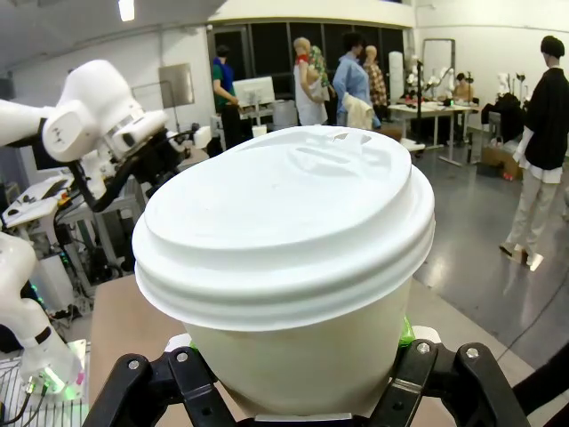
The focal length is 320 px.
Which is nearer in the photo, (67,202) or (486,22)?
(67,202)

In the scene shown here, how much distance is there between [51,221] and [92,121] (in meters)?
1.99

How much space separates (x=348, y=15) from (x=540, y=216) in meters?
6.05

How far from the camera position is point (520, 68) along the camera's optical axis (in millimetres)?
3990

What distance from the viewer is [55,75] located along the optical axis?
174.34 inches

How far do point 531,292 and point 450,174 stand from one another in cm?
245.0

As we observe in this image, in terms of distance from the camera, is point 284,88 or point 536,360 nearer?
point 536,360

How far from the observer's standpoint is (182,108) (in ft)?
18.88

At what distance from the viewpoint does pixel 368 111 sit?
262.0 centimetres

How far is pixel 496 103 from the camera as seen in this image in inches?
141.00

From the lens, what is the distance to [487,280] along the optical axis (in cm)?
202.1

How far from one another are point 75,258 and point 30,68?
16.253 feet

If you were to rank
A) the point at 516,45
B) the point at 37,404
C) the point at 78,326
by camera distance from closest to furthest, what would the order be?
the point at 37,404 → the point at 78,326 → the point at 516,45

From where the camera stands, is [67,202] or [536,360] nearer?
[536,360]

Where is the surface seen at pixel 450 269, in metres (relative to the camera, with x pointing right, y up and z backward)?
(1.252, -0.373, -2.210)

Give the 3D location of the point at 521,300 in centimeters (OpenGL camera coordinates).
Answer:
(163.9, -55.1, -176.7)

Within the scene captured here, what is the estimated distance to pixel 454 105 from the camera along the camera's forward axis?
14.085ft

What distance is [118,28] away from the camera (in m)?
4.34

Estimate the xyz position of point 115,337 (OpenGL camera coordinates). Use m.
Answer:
(-0.405, -0.280, -0.667)

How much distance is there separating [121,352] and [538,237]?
2748mm

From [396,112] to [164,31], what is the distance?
14.530 feet

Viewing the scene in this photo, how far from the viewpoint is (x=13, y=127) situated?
1.463ft

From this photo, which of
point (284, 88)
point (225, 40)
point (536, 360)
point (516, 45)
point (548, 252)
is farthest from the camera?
point (284, 88)
